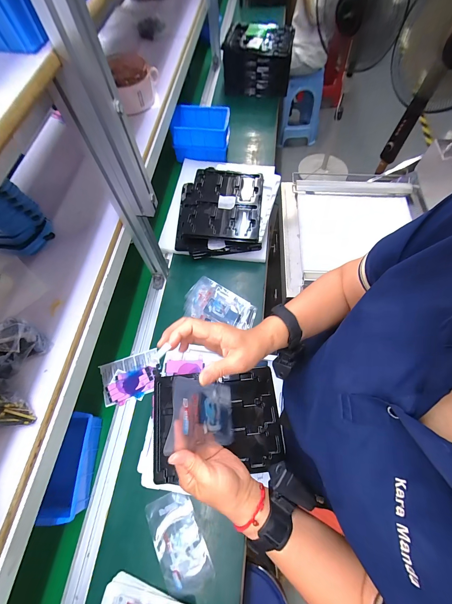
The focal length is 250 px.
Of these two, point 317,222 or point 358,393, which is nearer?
point 358,393

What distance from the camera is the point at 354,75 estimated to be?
1.355 metres

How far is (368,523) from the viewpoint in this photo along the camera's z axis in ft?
0.650

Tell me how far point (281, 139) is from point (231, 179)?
1.606 meters

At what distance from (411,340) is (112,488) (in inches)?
25.37

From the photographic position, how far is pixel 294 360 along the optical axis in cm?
37.3

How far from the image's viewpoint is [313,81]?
1875mm

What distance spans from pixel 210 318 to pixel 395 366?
0.506 metres

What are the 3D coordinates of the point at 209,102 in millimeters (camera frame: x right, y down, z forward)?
(-82, -1003, 1405)

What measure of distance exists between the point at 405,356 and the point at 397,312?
46 millimetres

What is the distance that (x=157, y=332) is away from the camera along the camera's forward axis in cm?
78.6

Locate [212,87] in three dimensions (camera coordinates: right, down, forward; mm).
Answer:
(-65, -1064, 1393)

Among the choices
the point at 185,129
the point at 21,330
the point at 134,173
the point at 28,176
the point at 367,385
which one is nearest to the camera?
the point at 367,385

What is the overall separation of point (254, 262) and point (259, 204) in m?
0.178

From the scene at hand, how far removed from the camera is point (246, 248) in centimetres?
76.3

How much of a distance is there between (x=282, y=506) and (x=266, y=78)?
56.83 inches

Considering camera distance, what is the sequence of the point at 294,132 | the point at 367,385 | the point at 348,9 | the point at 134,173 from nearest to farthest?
1. the point at 367,385
2. the point at 134,173
3. the point at 348,9
4. the point at 294,132

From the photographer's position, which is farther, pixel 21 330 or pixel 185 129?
pixel 185 129

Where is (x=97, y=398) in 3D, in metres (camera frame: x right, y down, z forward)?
(-0.311, 0.242, 0.594)

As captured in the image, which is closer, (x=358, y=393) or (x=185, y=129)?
(x=358, y=393)

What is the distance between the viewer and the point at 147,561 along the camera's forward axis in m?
0.452

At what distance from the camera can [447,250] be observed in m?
0.214

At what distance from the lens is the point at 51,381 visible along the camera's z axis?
23.58 inches
